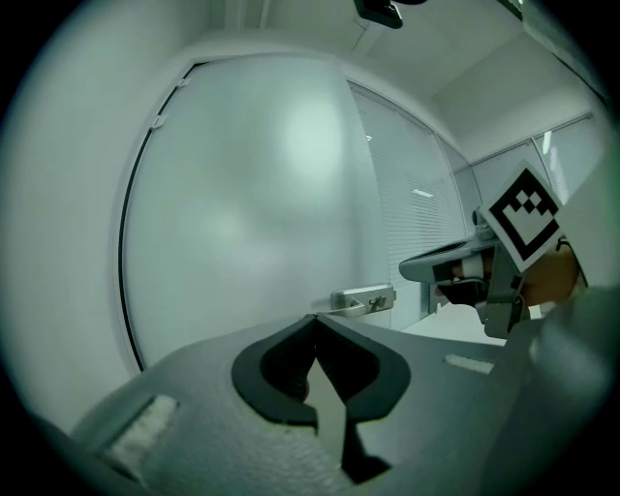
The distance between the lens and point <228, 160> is 42.1 cm.
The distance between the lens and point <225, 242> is 40.3 cm.
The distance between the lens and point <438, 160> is 90.3 cm.
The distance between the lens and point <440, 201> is 80.7 cm.
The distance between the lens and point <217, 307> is 37.8 cm.
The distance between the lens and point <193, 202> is 37.7 cm.
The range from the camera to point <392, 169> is 66.3 cm.
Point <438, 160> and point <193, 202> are 164.6 cm apart.
